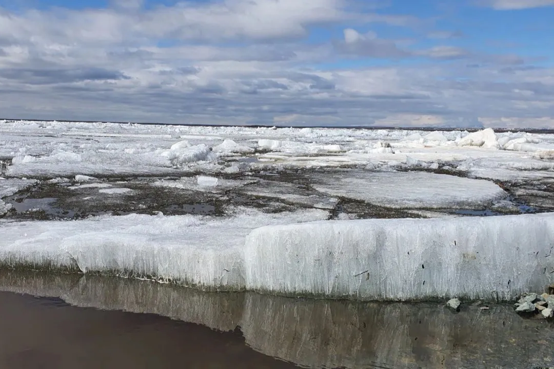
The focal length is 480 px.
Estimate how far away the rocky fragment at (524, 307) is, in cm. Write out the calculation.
Edges: (515, 309), (535, 309)
True span ≈ 20.1 cm
Apparent span = 535 - 515 = 20 px
Depth = focal length × true span / apparent span = 480 × 20.1 / 20 = 482.4 cm
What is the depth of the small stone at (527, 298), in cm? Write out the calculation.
Edges: (517, 300), (536, 300)
True span ≈ 18.9 cm
Apparent span = 536 - 517 = 19 px
Depth = focal length × true span / apparent span = 480 × 18.9 / 19 = 477.5 cm
